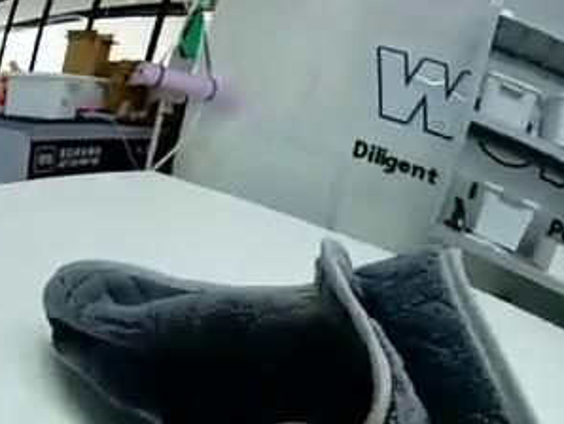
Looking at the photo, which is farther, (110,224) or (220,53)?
(220,53)

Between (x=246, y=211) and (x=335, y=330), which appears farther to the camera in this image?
(x=246, y=211)

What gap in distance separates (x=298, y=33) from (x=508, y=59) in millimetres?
1413

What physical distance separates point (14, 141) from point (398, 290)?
2.182 meters

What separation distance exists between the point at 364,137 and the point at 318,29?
827 mm

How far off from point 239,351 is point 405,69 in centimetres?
269.1

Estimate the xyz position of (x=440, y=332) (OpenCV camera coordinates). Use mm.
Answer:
(58, 42, 131)

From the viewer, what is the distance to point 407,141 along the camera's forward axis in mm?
2534

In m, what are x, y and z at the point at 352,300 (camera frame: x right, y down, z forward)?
(0.024, 0.030, 0.132)

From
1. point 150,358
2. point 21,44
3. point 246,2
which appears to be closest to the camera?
point 150,358

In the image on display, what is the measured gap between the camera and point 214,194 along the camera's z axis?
0.881 m

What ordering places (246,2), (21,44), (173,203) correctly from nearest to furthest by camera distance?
1. (173,203)
2. (246,2)
3. (21,44)

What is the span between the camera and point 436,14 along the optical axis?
2.352 m

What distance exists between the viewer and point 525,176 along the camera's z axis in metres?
2.314

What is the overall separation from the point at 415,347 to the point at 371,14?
2.805m

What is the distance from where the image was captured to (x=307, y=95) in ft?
8.645

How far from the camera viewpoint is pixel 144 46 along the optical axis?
3.755m

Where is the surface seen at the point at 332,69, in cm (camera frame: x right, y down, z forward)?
(33.6, -98.8, 258.9)

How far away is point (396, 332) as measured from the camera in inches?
5.60

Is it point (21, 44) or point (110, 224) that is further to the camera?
point (21, 44)

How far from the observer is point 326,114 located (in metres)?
2.633

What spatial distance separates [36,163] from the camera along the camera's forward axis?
180.6cm

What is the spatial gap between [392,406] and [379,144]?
8.560ft
